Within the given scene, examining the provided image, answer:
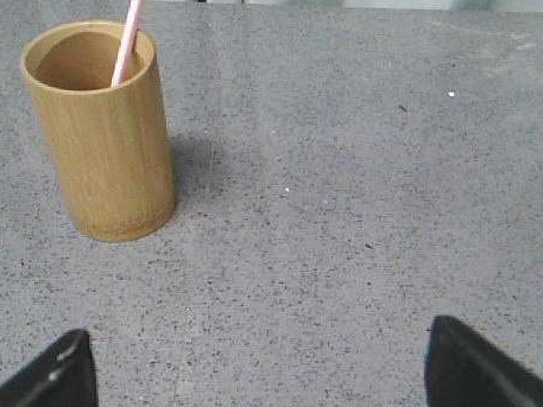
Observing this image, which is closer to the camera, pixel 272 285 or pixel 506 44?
pixel 272 285

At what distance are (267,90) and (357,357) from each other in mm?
284

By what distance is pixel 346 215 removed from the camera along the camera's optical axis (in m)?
0.440

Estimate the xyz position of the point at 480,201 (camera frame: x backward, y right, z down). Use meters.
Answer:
(-0.455, 0.160, -0.002)

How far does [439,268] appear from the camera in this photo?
1.336ft

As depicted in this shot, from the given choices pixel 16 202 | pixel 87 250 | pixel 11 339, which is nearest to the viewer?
pixel 11 339

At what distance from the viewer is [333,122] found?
520 millimetres

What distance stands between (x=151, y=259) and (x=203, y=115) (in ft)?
0.550

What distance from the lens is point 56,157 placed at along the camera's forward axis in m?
0.364

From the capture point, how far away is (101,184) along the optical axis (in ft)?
1.206

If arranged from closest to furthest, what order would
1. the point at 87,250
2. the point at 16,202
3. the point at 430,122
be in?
the point at 87,250, the point at 16,202, the point at 430,122

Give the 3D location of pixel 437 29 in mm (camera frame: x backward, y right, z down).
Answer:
(-637, 178, -187)

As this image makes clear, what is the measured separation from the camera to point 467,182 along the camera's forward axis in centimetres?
47.0

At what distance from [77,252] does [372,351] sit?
0.210 m

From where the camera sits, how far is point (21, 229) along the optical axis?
16.50 inches

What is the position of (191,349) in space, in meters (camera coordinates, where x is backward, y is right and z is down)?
(-0.356, -0.049, 0.089)

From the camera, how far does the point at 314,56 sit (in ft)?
1.946

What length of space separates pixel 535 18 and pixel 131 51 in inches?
19.14

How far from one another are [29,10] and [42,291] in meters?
0.393

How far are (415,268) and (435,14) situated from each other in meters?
0.367

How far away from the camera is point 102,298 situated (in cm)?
37.9

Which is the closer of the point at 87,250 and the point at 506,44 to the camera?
the point at 87,250

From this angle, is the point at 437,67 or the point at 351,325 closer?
the point at 351,325
